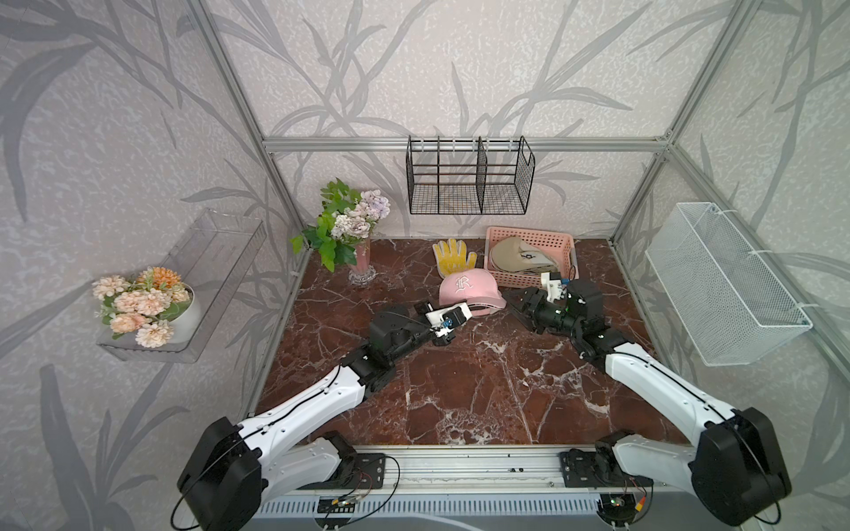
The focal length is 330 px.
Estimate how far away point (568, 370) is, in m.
0.91
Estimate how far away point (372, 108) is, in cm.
90.5
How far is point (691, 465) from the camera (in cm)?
46.9
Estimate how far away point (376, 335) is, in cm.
54.7
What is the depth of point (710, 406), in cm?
44.9
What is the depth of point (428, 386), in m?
0.88
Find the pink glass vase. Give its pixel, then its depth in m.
(362, 274), 1.086 m
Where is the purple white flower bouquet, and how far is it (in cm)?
(348, 217), 85.2 cm
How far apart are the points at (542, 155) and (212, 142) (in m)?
0.90
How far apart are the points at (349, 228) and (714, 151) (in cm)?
95.6
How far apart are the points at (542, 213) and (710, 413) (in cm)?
85.6
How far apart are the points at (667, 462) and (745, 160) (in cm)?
68.6
